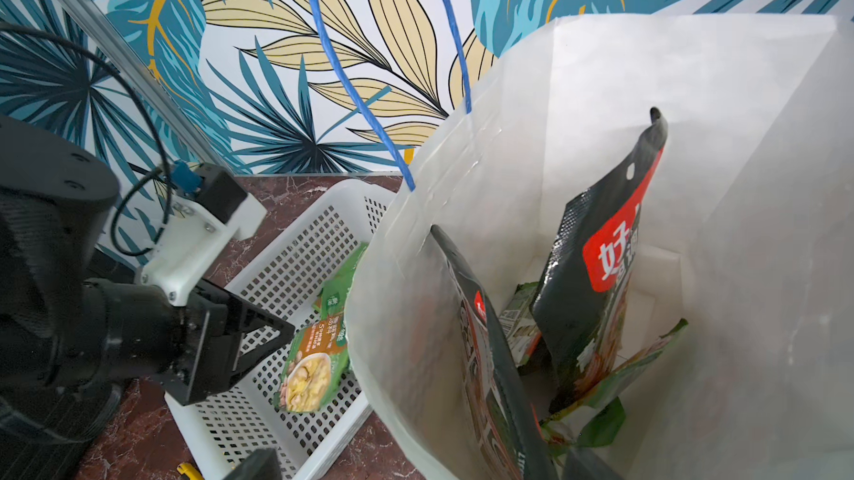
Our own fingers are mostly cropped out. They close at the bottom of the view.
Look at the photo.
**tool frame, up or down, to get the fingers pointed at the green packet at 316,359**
It's down in the gripper's frame.

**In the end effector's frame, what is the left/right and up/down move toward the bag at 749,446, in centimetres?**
Aligning the claw with the bag at 749,446 in the end effector's frame takes 14.6 cm to the right and 3.7 cm down.

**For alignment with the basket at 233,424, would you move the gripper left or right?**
Should be left.

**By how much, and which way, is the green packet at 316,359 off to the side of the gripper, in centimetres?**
Around 13.4 cm to the left.

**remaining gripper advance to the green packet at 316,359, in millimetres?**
267 mm ahead.

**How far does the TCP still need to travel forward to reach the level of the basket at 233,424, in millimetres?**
It's 203 mm.

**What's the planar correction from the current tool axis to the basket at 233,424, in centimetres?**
Shift 21.9 cm to the left and 22.0 cm down.

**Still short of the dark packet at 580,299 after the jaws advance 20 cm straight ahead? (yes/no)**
no

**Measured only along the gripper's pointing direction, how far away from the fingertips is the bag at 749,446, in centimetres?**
3.6 cm along the approach axis.

